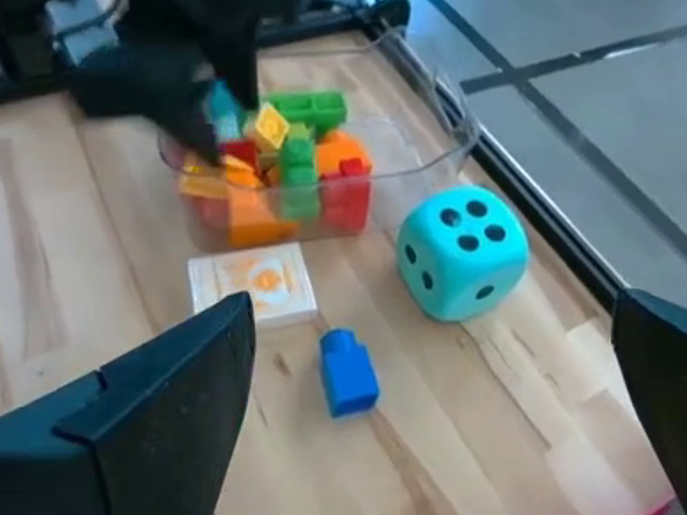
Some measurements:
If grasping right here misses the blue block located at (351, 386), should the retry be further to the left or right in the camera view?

Left.

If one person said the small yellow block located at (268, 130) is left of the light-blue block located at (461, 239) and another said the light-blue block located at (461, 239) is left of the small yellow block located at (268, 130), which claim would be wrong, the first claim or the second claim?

The second claim.

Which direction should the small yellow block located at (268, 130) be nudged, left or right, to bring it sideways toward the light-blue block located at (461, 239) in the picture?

Right.

